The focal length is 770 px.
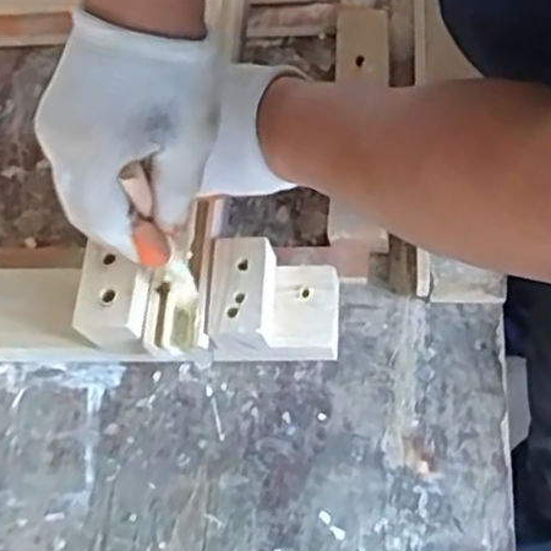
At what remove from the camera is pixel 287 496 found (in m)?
0.520

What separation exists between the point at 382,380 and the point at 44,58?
1.373 feet

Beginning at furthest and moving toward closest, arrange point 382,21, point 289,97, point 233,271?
1. point 382,21
2. point 233,271
3. point 289,97

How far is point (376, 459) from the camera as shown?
0.520 meters

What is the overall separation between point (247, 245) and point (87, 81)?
184 mm

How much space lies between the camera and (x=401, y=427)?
525 millimetres

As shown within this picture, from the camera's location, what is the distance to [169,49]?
0.354 meters

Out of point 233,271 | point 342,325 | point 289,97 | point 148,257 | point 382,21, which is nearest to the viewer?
point 148,257

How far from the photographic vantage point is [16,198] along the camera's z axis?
651 millimetres

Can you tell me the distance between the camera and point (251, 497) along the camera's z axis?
1.717 ft

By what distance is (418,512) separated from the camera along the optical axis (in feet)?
1.646

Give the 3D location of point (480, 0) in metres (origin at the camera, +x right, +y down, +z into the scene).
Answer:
(0.098, -0.131, 0.358)

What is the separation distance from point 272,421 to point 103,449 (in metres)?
0.117

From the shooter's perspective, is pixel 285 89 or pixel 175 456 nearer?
pixel 285 89

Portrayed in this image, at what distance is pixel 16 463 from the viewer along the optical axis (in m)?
0.560

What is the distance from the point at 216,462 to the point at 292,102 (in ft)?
0.815

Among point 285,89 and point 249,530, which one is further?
point 249,530

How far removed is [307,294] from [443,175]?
0.262 m

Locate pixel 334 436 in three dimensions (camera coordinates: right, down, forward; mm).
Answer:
(42, 110, 531)

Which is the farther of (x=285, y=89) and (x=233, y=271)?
(x=233, y=271)

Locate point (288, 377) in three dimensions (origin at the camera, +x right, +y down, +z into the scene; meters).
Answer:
(0.010, 0.072, 0.553)

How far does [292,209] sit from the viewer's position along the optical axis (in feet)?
1.982

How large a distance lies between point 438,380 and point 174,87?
0.285 meters
